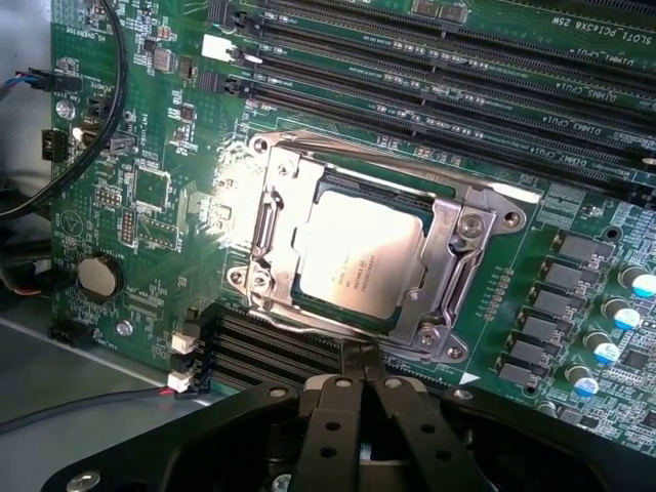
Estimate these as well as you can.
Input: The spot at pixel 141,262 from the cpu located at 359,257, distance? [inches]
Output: roughly 4.0 in
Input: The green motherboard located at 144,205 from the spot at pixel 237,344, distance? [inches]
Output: roughly 2.9 in
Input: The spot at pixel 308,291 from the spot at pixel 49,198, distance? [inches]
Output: roughly 4.0 in
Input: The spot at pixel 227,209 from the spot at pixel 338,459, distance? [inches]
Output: roughly 4.5 in
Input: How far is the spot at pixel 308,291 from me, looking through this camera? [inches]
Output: roughly 6.2 in
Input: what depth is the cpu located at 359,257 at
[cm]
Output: roughly 14.8 cm
